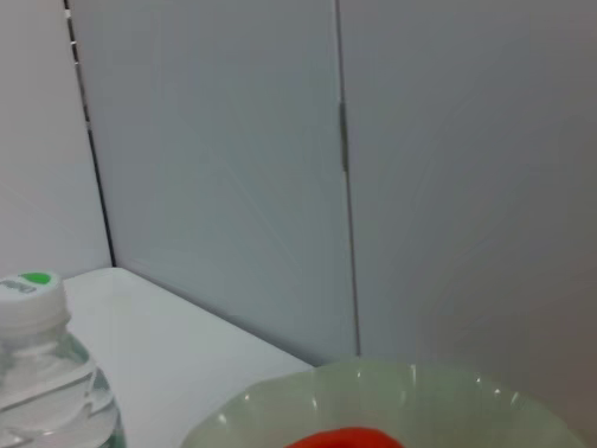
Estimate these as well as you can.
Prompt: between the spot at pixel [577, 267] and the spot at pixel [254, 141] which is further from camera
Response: spot at pixel [254, 141]

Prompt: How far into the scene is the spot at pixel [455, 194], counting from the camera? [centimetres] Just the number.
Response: 42.0

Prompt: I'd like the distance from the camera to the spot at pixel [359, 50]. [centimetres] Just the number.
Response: 44.7

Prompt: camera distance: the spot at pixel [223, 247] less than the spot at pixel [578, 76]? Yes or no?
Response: No.

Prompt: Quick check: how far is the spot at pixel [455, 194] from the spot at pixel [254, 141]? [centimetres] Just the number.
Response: 19.5

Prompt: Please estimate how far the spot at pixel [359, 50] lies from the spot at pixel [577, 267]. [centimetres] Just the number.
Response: 18.5

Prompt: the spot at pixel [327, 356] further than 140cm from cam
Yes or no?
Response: No.

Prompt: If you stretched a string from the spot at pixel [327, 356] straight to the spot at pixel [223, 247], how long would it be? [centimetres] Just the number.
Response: 14.5

